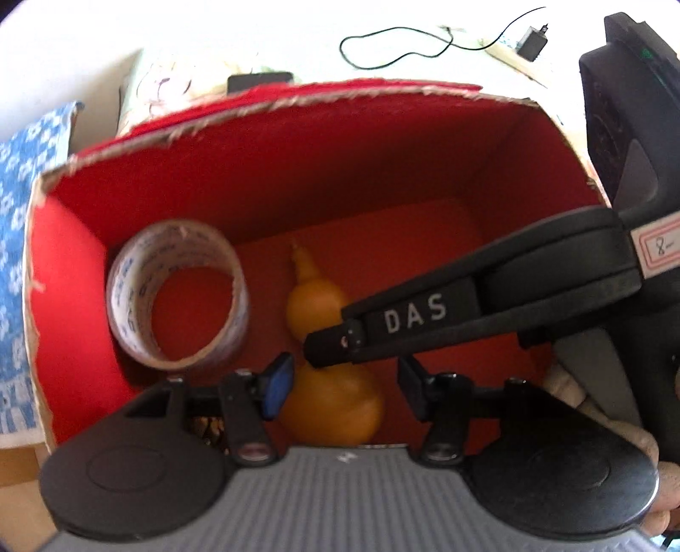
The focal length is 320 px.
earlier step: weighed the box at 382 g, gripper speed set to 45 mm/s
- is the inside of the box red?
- yes, it's red
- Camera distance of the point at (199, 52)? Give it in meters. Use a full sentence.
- The range from the camera to the point at (199, 52) is 0.283 meters.
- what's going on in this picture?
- a black gripper is reaching into a red-lined cardboard box that holds an orange gourd-shaped object and a roll of tape.
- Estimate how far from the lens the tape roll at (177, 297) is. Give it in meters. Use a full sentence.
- The scene depth at the tape roll at (177, 297) is 0.206 meters.
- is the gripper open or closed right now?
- it's open
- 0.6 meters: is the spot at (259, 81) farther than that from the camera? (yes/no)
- no
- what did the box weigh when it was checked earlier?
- the box weighed 382 g.
